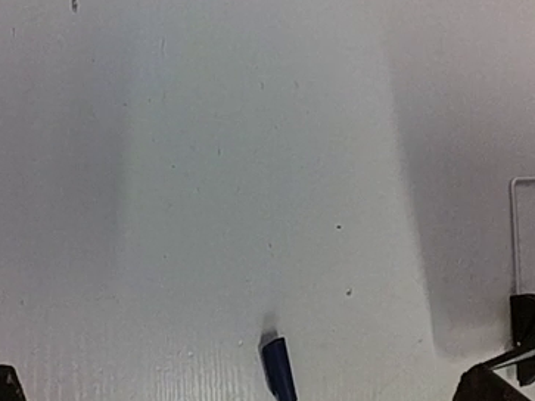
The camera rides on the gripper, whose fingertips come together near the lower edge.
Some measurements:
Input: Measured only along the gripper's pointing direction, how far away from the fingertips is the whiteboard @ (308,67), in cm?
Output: Roughly 27.3 centimetres
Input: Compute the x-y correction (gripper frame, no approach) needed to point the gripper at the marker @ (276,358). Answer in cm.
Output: 1.8 centimetres to the right / 15.1 centimetres down
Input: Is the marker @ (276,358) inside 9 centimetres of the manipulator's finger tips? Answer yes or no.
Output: No
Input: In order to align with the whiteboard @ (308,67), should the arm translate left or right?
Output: Right
